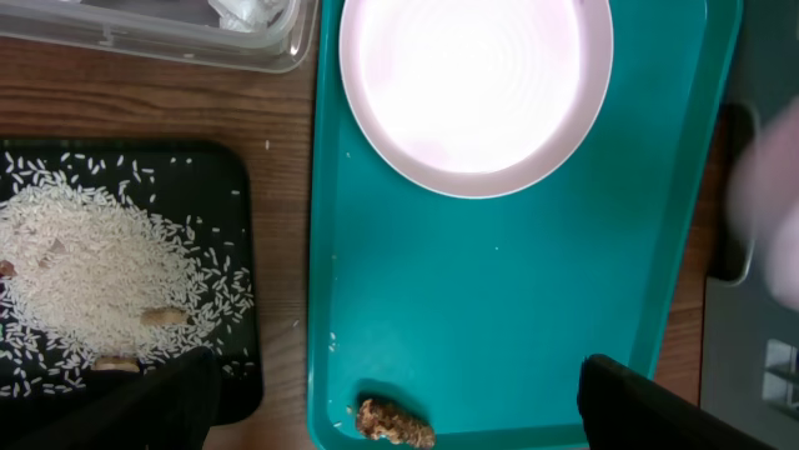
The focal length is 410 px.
Question: Does the teal tray at (472, 291) appear to the left or to the right of the brown food scrap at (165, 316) in the frame?
Answer: Right

Question: Determine whether a 36 cm forward translation of the gripper moves the fingertips beyond the point level with the brown food scrap.
Answer: Yes

